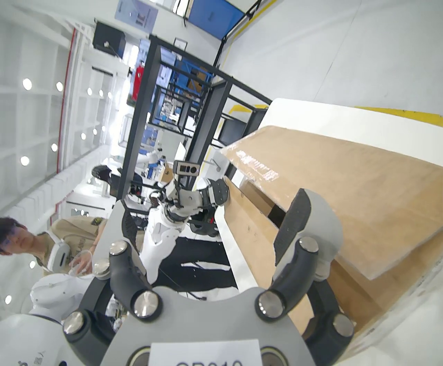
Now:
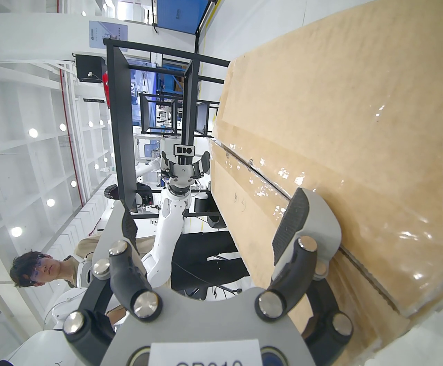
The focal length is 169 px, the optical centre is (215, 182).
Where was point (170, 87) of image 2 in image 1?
[184, 82]
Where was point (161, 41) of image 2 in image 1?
[188, 36]
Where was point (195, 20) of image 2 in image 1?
[225, 27]
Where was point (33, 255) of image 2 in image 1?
[9, 222]
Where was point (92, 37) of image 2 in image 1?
[120, 9]
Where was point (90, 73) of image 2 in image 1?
[106, 43]
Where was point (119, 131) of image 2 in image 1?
[138, 124]
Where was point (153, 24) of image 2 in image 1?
[184, 17]
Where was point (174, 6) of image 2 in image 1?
[210, 8]
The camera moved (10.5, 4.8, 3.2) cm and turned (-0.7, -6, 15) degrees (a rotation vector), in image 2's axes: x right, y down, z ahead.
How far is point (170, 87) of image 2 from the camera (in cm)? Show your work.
In image 1: (184, 82)
Lens distortion: small
Without the rotation = (184, 82) rotated by (0.7, 6, -15) degrees = (177, 90)
Parallax in x = 177 - 170 = 7 px, too small to triangulate
Estimated depth ≈ 324.4 cm
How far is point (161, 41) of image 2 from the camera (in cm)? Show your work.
In image 1: (188, 36)
Lens distortion: too large to triangulate
Estimated depth ≈ 336.7 cm
